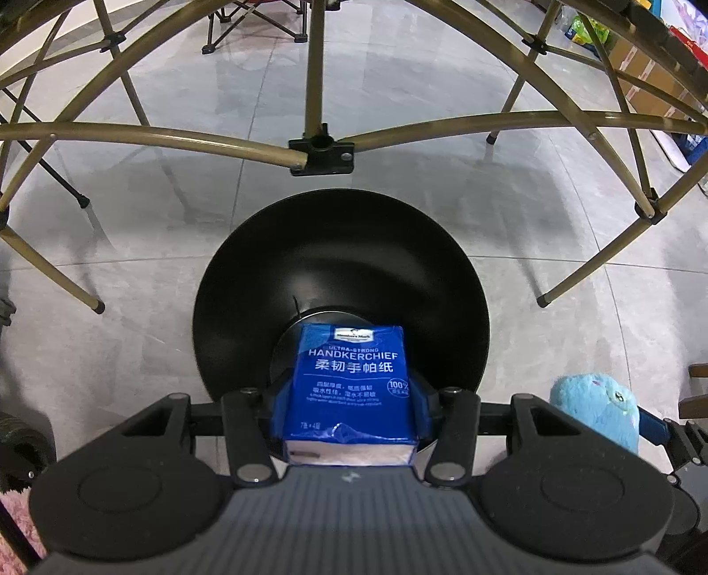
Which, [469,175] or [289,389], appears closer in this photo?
[289,389]

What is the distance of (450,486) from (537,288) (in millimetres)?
617

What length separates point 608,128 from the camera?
87.8cm

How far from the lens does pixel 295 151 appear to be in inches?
8.81

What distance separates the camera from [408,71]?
2.619 feet

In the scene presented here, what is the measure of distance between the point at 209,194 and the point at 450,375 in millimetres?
551

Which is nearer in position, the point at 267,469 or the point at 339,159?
the point at 267,469

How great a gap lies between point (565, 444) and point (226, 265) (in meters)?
0.247

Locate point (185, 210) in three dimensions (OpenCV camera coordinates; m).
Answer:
(-0.321, -0.164, 0.564)

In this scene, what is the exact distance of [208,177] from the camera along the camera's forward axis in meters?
0.595

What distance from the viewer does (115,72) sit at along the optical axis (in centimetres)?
12.9

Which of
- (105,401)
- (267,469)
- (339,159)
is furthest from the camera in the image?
(105,401)

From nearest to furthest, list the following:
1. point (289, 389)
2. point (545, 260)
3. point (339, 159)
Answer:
1. point (289, 389)
2. point (339, 159)
3. point (545, 260)

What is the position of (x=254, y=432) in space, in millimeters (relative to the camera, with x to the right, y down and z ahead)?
(-25, 35, 76)

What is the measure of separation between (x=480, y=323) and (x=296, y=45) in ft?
3.410

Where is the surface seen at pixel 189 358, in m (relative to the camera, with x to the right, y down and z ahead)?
(-0.257, 0.099, 0.468)

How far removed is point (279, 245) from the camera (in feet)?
0.937

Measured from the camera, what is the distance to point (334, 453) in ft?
0.369

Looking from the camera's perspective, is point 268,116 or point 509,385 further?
point 268,116

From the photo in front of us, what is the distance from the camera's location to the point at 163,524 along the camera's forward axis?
39 millimetres

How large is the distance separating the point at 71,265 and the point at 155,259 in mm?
229

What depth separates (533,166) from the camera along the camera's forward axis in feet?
2.293

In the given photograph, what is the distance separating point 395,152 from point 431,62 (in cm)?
50.4
